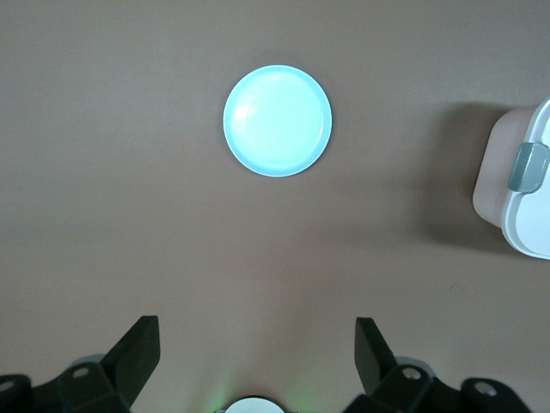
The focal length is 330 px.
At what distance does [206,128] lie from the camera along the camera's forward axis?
59.3cm

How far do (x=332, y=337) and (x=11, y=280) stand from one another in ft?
2.173

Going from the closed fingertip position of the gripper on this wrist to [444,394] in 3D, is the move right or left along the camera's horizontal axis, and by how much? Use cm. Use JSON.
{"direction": "right", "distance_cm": 6.2}

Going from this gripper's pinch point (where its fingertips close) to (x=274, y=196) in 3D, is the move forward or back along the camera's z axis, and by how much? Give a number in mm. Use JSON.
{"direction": "forward", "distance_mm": 450}

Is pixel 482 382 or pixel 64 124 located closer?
pixel 482 382

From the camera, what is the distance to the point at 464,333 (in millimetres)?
659

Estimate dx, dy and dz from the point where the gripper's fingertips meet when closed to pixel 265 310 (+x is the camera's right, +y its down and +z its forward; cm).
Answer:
(-1.3, 13.7, 50.1)

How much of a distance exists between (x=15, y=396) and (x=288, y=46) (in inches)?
22.66

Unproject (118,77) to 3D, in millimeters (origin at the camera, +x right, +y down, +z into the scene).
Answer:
(-280, -233, 580)

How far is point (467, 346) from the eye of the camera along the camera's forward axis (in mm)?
665

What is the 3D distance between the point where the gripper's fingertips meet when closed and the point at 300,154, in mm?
457

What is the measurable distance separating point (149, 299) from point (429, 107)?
2.095ft

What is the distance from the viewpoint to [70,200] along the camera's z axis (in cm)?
63.2

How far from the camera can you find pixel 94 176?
2.033ft

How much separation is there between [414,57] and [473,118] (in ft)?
0.484

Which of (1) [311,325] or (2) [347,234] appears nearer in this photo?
(2) [347,234]

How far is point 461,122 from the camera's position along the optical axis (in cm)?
57.3

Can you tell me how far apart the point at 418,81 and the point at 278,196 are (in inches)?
12.24

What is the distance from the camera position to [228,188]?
24.19 inches

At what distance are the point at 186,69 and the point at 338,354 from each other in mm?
618

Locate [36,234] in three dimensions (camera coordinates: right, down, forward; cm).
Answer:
(-47.4, 4.8, 64.9)

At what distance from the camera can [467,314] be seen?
650 millimetres

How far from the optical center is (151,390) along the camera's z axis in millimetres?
717

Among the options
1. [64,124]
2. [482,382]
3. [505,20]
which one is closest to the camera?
[482,382]

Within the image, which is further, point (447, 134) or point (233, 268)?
point (233, 268)

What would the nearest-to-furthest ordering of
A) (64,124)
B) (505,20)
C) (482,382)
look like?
(482,382), (505,20), (64,124)

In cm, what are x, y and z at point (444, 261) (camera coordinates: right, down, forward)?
(31.7, 9.8, 62.9)
